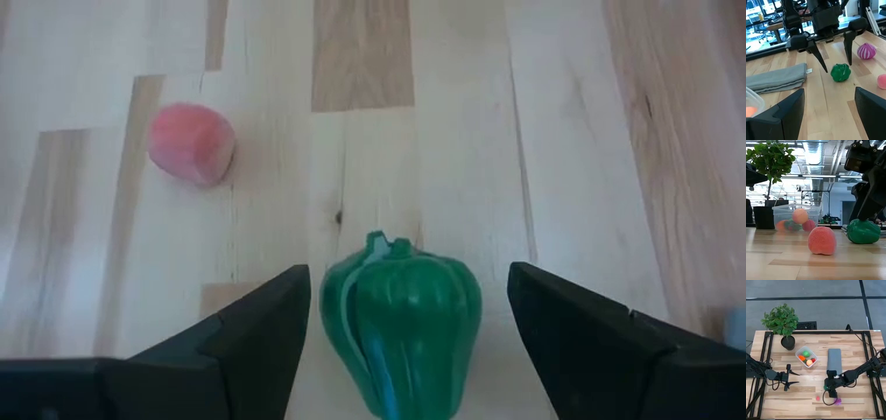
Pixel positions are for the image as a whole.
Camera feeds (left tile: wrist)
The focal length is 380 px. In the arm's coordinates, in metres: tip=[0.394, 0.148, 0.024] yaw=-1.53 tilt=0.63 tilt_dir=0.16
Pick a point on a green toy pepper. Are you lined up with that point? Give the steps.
Green toy pepper: at (401, 321)
Spot straight below the gripper: (410, 276)
Error right in the picture ≈ -0.003 m
Error up in the picture ≈ -0.013 m
Picture right, in the arm's axes = (cos(yaw), sin(yaw)) = (cos(-1.53), sin(-1.53)) = (0.041, -0.999)
Picture up, in the arm's axes = (-sin(yaw), cos(yaw)) = (0.999, 0.041)
Move = error right * picture right + error up * picture up = -0.003 * (0.041, -0.999) + (-0.013) * (0.999, 0.041) = (-0.013, 0.002) m
Target = tip + move = (0.394, 0.148) + (-0.013, 0.002) = (0.381, 0.150) m
Distance to move = sqrt((-0.013)^2 + 0.002^2) = 0.013 m
Lined up (within 0.02 m)? 0.013 < 0.02, so yes
